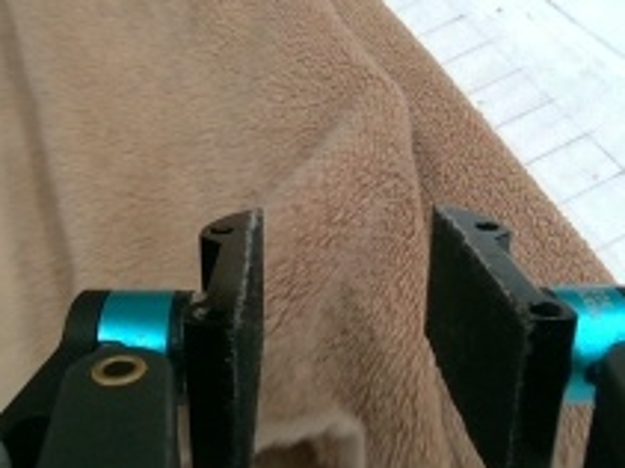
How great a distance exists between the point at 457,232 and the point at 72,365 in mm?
61

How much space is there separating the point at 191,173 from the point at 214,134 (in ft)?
0.061

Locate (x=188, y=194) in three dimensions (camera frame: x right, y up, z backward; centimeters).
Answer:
(-4.2, 1.3, -21.5)

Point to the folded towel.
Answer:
(247, 119)

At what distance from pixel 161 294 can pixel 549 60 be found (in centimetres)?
20.9

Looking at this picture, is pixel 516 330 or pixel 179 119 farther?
pixel 179 119

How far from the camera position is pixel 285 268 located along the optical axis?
17.9 cm

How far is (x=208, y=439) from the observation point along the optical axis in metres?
0.079

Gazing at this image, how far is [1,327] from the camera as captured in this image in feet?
0.714

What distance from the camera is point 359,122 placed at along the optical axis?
213 mm

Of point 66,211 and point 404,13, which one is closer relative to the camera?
point 66,211

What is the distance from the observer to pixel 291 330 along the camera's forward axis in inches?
6.74

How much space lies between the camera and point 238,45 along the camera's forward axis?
25.2 cm

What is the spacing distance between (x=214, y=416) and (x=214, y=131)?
0.538ft

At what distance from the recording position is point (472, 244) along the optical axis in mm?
96

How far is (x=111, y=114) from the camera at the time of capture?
24.6 centimetres

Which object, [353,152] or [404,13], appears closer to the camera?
[353,152]

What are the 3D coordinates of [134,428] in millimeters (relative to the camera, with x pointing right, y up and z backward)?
(-17, -18, -60)
